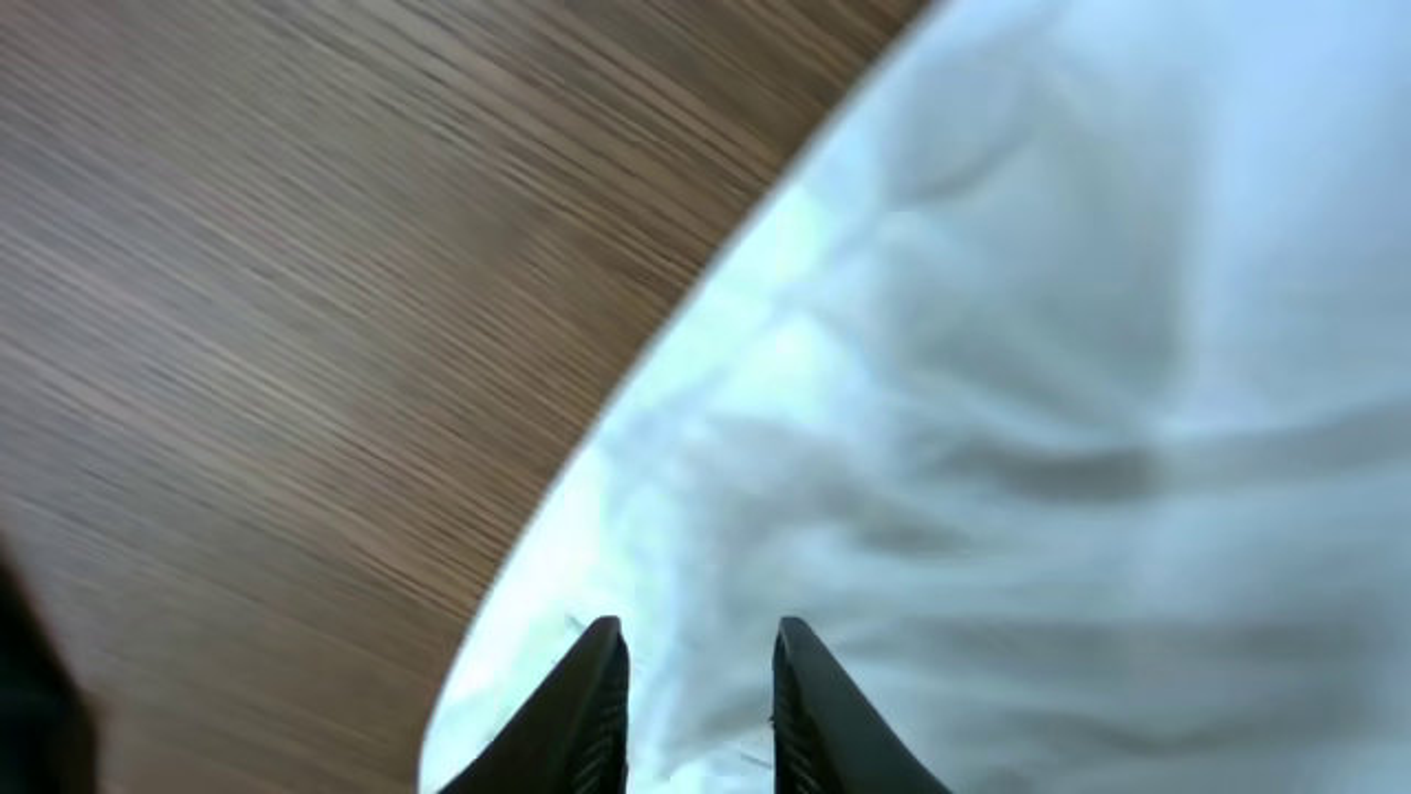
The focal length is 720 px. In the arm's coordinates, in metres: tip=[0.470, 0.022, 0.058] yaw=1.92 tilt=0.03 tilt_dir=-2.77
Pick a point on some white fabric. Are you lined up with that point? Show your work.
White fabric: at (1002, 433)
Spot straight below the gripper: (703, 444)
Gap right in the image ≈ 0.059 m
Gap up in the image ≈ 0.006 m
Image right, in the arm's axes = (cos(yaw), sin(yaw)) = (cos(1.92), sin(1.92)) = (-0.342, 0.940)
Image up, in the arm's axes = (-sin(yaw), cos(yaw)) = (-0.940, -0.342)
Move = gap right * image right + gap up * image up = 0.059 * (-0.342, 0.940) + 0.006 * (-0.940, -0.342) = (-0.026, 0.053) m
Goal = tip + move = (0.470, 0.022) + (-0.026, 0.053) = (0.444, 0.075) m
Length of the move = sqrt((-0.026)^2 + 0.053^2) = 0.059 m
Lined up (within 0.02 m)? 0.059 >= 0.02, so no
